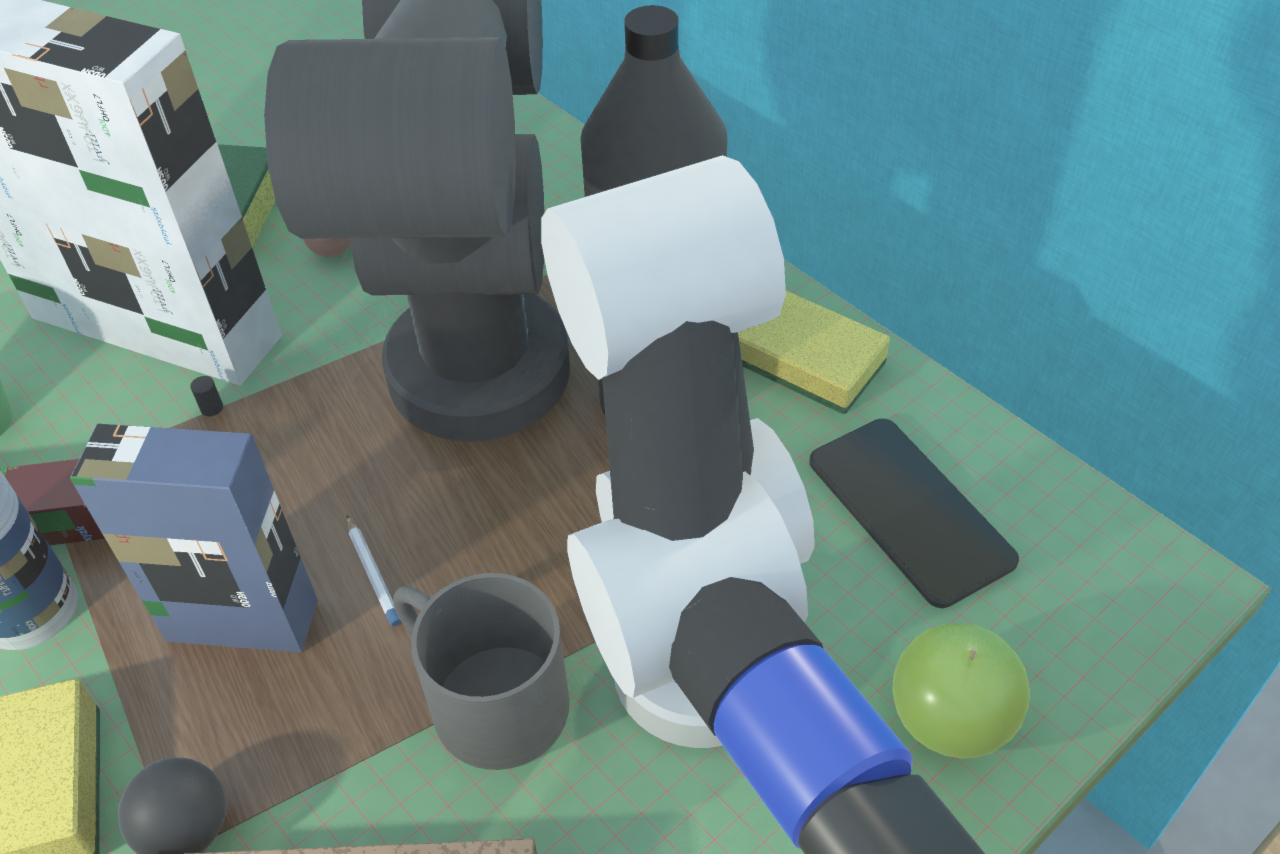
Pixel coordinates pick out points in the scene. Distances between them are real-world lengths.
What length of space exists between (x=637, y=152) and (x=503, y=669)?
0.324m

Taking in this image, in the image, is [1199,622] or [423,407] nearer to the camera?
[1199,622]

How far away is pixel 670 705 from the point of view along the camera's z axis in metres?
0.744

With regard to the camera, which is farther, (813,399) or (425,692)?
(813,399)

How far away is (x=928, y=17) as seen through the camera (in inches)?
41.54

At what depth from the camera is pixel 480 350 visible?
0.890m

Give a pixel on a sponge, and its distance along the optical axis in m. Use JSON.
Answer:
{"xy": [815, 353], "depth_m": 0.933}

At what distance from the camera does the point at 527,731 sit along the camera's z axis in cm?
73.4

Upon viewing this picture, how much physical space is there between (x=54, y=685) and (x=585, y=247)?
44.7cm

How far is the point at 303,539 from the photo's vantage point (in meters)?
0.870

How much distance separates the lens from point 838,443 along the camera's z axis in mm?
903

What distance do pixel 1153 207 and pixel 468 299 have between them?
1.743ft

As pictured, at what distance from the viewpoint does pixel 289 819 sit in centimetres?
74.3

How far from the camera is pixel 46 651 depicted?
82.0 centimetres

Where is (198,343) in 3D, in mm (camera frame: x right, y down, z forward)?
(-324, -61, 944)

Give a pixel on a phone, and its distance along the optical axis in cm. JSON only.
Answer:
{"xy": [914, 513], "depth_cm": 86.2}

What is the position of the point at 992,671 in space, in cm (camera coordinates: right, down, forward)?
(19.6, 13.6, 71.5)

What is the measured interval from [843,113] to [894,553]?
51.5cm

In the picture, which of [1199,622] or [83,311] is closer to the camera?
[1199,622]
